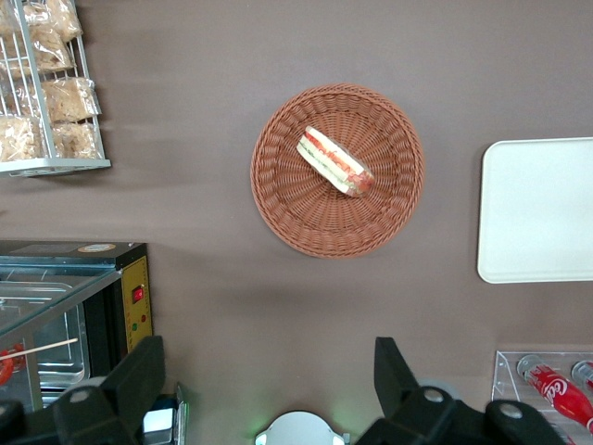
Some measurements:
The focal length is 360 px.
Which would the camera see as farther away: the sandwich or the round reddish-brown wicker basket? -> the round reddish-brown wicker basket
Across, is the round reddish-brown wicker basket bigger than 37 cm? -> no
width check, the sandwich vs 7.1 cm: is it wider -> no
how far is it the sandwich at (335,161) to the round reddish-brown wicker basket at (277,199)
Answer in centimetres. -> about 15.0 cm
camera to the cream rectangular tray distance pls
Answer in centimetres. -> about 66.0 cm
